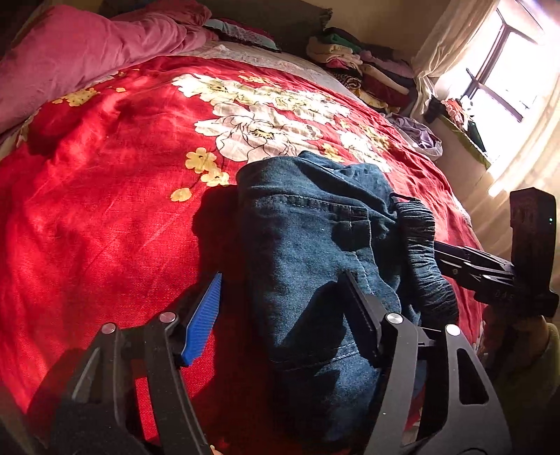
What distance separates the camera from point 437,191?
0.354 metres

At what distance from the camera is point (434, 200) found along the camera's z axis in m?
0.327

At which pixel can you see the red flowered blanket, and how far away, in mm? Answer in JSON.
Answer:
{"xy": [105, 210], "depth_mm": 114}

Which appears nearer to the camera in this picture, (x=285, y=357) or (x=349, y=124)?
(x=285, y=357)

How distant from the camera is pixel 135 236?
0.114 meters

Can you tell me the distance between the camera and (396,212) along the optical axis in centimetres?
15.3

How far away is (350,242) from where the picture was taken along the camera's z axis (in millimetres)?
132

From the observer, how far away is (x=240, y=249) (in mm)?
139

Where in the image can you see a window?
(508, 63)

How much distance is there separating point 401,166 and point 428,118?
5.738ft

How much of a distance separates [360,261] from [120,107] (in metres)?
0.300

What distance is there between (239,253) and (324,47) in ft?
6.118

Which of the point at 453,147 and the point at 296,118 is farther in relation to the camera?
the point at 453,147

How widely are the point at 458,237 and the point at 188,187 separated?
41.9 centimetres

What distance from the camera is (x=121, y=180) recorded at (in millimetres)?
135

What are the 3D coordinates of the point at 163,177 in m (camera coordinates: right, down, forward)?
(-0.091, -0.036, 0.150)

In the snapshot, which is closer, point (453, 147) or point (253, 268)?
point (253, 268)

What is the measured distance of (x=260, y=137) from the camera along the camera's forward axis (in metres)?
0.229

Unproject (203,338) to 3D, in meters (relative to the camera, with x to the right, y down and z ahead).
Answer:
(-0.032, 0.049, 0.078)
